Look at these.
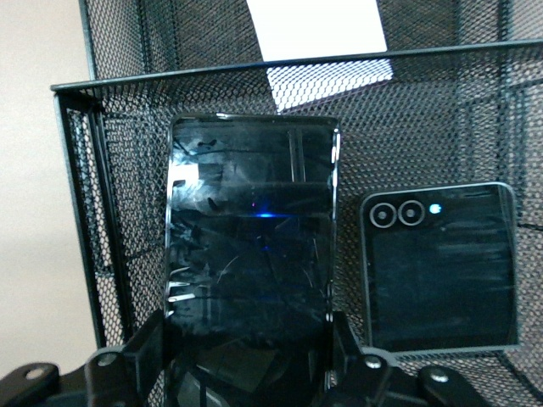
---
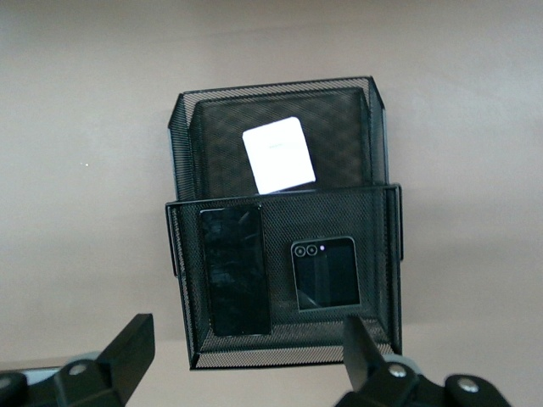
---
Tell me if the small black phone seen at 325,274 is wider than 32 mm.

yes

